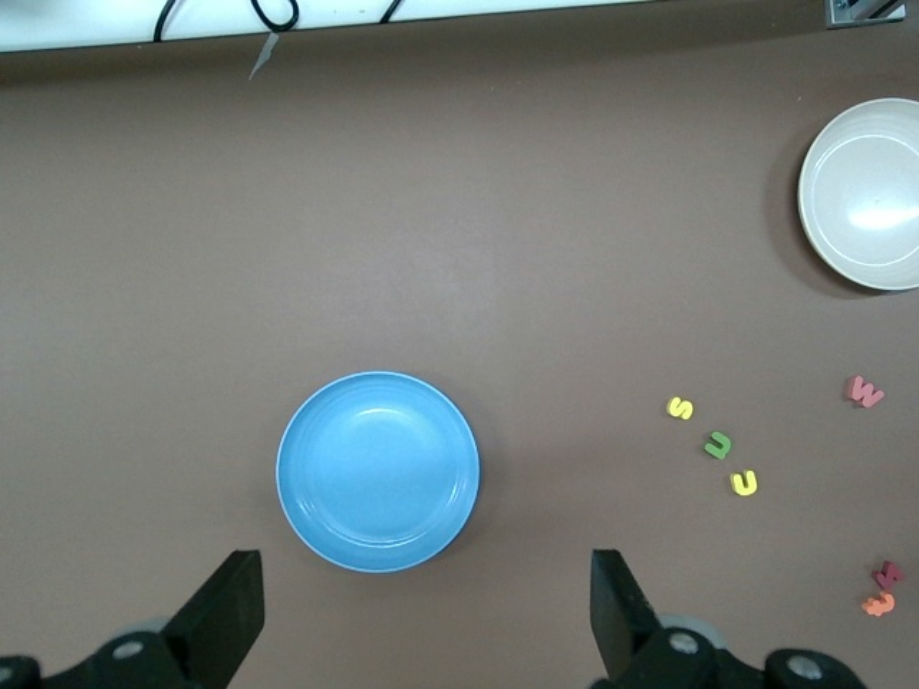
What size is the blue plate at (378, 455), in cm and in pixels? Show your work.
Actual span ≈ 19.7 cm
Edges: (277, 472), (478, 472)
Span in pixels = 478 - 277 = 201 px
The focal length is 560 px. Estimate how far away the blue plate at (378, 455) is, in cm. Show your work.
Distance = focal length × actual span / span in pixels = 560 × 19.7 / 201 = 54.9 cm
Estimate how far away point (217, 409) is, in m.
0.565
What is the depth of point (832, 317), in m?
0.588
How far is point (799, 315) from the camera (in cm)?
58.6
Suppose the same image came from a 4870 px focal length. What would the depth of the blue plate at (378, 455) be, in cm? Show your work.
Distance = focal length × actual span / span in pixels = 4870 × 19.7 / 201 = 477.3 cm
